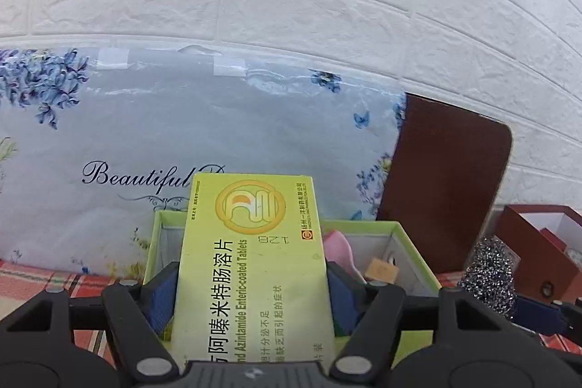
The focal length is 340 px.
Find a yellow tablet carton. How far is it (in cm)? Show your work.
Pixel: (251, 287)
Opposite edges: (179, 269), (325, 269)
Apparent size = 325 - 179 = 146 px
True size ≈ 6.0 cm
Depth = focal length * true size / apparent size = 340 * 6.0 / 146 = 14.0 cm
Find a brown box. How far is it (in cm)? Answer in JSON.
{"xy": [519, 223], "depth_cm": 39.9}
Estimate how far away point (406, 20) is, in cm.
30.8
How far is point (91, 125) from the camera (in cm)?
29.2
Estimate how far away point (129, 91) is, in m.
0.285
